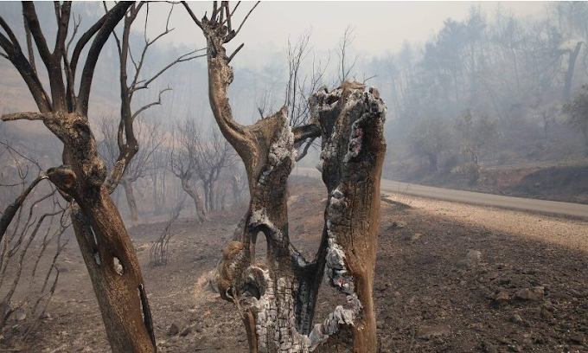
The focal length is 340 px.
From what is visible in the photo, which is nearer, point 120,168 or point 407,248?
point 120,168

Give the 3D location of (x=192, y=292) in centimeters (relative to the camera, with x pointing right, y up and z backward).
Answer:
(-225, -256, -760)

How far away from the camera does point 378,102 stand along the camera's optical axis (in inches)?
92.4

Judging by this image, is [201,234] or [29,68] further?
[201,234]

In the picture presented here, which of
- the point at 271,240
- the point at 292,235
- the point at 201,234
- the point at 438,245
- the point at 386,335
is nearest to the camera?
the point at 271,240

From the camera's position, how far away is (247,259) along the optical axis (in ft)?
9.42

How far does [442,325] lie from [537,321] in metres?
0.98

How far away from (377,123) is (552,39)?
51471mm

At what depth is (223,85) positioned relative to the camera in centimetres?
313

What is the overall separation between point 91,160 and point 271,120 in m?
1.45

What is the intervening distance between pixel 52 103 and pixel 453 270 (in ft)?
18.7

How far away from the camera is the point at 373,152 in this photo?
2486 millimetres

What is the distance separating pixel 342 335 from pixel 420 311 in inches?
107

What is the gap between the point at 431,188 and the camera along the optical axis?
64.2ft

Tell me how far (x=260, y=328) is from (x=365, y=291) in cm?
89

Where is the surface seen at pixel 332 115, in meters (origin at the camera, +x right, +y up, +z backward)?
(0.33, 0.52, -2.92)

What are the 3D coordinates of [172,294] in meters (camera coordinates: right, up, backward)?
(-2.71, -2.64, -7.66)

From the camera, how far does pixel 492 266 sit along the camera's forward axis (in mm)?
5273

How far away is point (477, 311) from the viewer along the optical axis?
4.27 meters

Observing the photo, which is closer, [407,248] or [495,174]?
[407,248]

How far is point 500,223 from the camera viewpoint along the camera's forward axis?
8188mm

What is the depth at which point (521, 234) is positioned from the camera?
694 centimetres

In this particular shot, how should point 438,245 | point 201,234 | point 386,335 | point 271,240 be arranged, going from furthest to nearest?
point 201,234 → point 438,245 → point 386,335 → point 271,240
